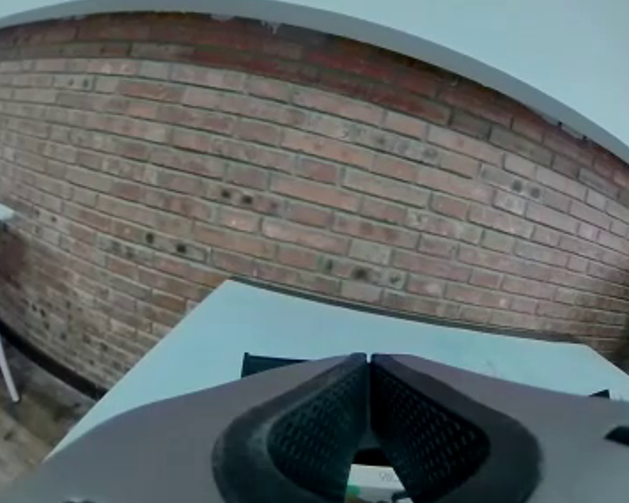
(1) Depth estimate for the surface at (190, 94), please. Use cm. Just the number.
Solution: 62.7
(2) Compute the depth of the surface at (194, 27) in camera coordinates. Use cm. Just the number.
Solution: 57.7
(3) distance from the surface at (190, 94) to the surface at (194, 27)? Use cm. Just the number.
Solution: 19.9
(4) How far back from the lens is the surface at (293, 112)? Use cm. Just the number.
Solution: 61.5
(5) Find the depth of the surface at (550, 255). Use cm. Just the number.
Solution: 63.4
